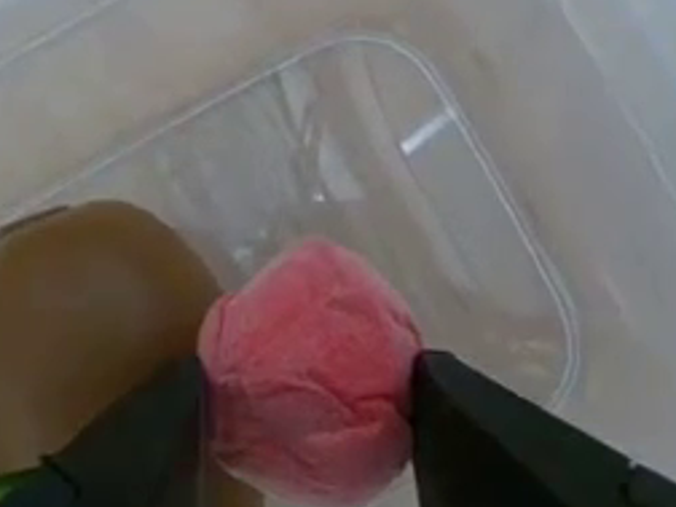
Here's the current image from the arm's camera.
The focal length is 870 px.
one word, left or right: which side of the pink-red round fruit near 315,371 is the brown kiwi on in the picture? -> left
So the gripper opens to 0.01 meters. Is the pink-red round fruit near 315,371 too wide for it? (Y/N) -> Y
